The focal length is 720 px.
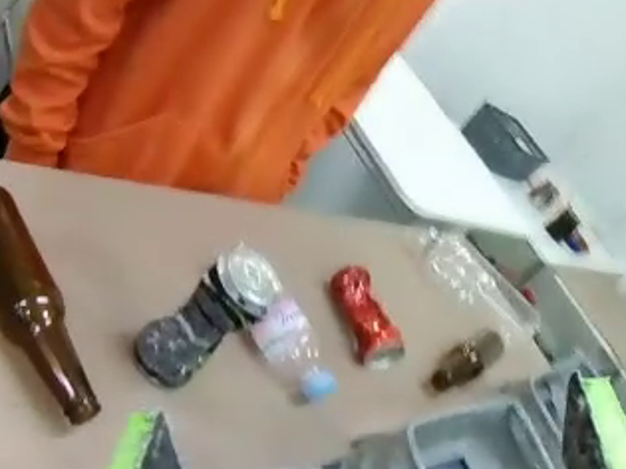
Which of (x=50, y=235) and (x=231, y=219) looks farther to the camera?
(x=231, y=219)

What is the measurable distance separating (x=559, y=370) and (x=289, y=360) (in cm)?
53.5

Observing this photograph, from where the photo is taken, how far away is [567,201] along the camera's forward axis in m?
2.220

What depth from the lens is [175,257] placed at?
2.344 feet

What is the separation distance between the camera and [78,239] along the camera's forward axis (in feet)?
2.073

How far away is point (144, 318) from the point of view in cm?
62.7

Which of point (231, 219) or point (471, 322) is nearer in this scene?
point (231, 219)

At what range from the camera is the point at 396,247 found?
1.095 m

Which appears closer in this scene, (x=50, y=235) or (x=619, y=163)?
(x=50, y=235)

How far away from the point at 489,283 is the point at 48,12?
89.1 cm

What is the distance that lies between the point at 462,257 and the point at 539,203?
1098 mm

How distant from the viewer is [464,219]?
1467 millimetres

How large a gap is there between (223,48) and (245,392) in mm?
370

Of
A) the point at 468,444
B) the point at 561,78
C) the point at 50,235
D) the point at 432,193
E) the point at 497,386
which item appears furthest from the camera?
the point at 561,78

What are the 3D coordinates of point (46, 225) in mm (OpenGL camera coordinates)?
(-239, 7, -614)

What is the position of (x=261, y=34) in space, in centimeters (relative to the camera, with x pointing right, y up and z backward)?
(-5.8, 21.9, -76.9)

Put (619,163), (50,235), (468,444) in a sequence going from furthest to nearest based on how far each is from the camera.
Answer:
1. (619,163)
2. (468,444)
3. (50,235)

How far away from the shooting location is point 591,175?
3.397 m

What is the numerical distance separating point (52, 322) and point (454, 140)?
148.2 centimetres

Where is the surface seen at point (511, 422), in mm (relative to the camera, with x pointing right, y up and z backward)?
(226, -217, -786)

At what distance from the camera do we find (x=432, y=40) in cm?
239.4

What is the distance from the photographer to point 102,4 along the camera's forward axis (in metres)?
0.698

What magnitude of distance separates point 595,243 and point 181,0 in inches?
85.65
